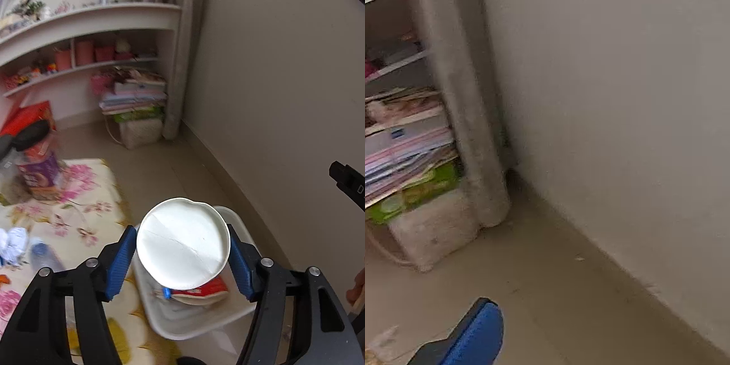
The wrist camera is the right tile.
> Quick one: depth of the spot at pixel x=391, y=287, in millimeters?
Maybe 924 millimeters.
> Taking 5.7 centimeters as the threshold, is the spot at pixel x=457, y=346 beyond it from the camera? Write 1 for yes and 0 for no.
1
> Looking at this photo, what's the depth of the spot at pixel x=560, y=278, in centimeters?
It's about 79.9 centimeters away.
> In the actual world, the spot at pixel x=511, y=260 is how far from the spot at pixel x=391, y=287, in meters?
approx 0.338 meters
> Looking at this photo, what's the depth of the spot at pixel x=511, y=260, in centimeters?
I'd say 88.9 centimeters.
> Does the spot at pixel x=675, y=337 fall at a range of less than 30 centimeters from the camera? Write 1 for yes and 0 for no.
0
